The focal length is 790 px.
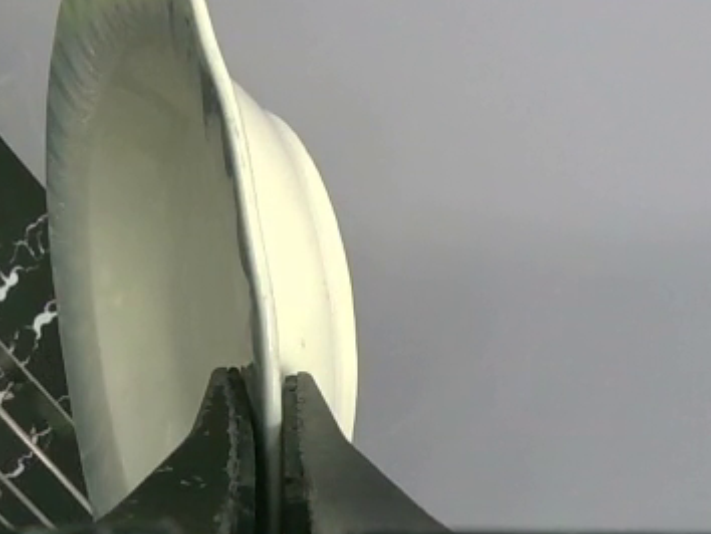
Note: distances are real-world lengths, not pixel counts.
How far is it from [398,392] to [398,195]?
0.163m

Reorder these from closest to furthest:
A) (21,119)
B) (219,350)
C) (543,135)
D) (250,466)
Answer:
(250,466)
(219,350)
(543,135)
(21,119)

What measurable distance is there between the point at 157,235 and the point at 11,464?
308mm

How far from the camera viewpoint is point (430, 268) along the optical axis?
493 mm

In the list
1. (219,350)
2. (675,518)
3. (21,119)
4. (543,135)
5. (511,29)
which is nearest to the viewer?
(219,350)

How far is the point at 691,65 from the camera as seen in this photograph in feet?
1.254

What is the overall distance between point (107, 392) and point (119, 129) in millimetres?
77

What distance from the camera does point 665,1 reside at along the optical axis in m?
0.369

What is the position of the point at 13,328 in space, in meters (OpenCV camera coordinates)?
(-0.219, 0.039, 0.484)

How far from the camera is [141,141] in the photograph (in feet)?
0.678

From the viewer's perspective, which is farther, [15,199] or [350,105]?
[15,199]

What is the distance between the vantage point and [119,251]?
0.736 feet

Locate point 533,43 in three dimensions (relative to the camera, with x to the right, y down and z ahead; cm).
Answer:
(8.6, -10.9, 39.6)

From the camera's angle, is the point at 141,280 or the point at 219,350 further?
the point at 141,280

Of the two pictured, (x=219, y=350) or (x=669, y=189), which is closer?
(x=219, y=350)

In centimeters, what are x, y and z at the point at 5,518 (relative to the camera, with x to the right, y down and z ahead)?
(-20.3, 14.7, 43.5)

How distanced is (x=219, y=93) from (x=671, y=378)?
0.433 m

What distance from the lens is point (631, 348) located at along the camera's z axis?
0.484m

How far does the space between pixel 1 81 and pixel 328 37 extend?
234 mm

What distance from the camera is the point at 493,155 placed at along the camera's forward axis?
43.7 centimetres

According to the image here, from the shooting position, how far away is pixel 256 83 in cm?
45.1

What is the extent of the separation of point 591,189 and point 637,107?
51mm

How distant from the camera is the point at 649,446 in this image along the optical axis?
525 mm
